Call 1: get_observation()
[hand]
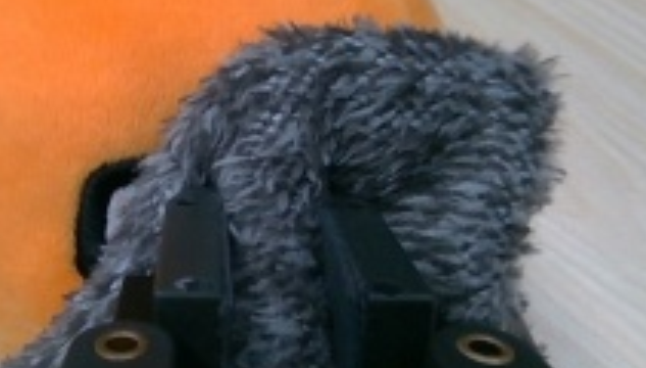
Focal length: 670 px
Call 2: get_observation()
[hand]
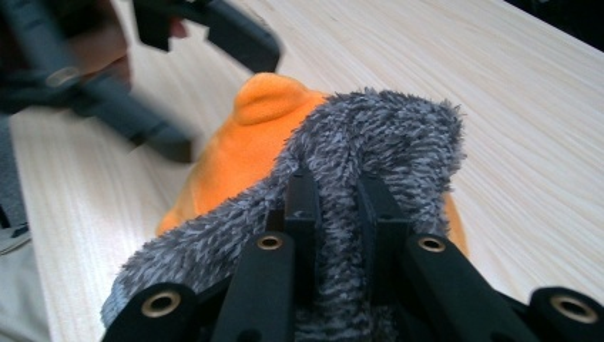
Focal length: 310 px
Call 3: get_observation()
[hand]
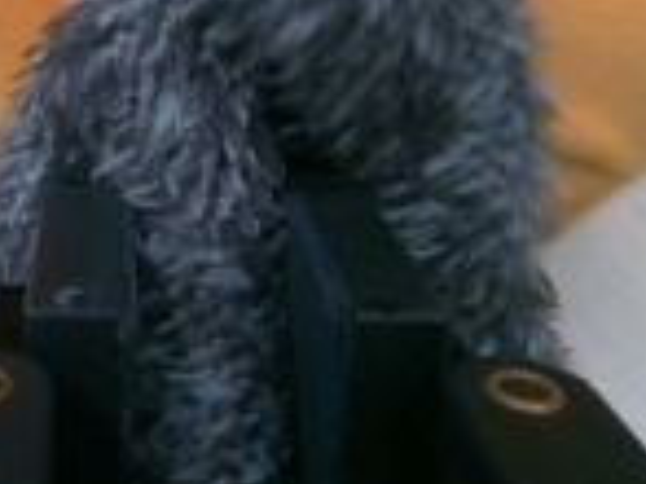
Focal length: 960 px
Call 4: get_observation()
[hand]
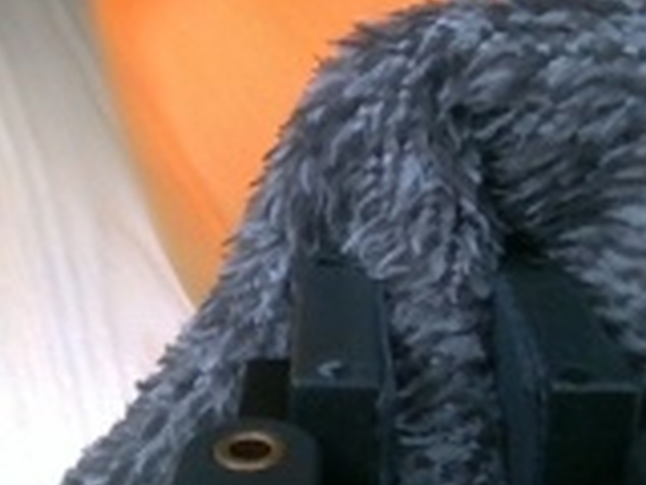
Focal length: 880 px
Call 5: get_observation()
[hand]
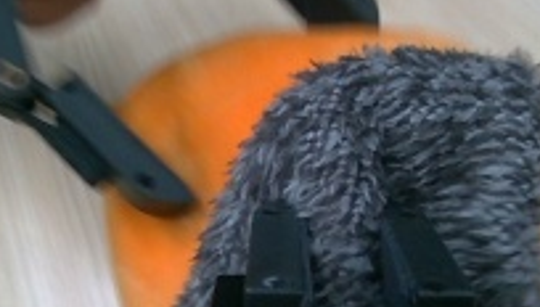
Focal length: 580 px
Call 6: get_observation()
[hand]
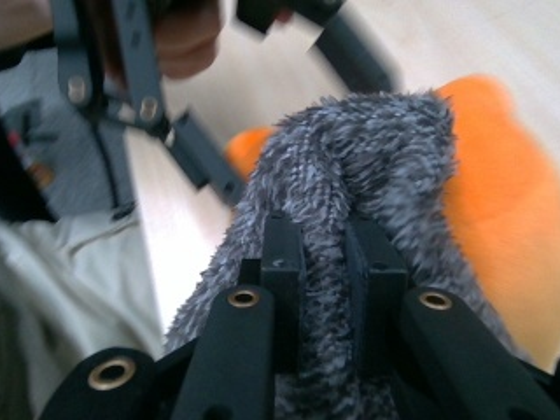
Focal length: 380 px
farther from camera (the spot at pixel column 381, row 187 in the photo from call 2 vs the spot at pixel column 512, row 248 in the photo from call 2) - the spot at pixel column 512, row 248 in the photo from call 2
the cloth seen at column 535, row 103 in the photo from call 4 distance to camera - 3.7 in
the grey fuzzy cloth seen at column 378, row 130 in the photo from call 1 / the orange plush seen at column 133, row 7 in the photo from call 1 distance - 2.5 in
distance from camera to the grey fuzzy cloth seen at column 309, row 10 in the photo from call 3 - 3.4 in
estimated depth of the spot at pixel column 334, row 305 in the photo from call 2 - 3.1 in
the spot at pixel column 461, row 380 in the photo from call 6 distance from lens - 2.0 in
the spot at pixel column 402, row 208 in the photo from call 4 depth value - 3.6 in
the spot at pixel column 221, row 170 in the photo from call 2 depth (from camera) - 5.0 in
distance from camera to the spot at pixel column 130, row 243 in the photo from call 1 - 3.7 in
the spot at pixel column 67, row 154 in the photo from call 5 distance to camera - 5.3 in
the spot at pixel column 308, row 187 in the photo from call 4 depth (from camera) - 3.8 in
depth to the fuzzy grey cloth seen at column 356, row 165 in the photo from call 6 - 4.3 in
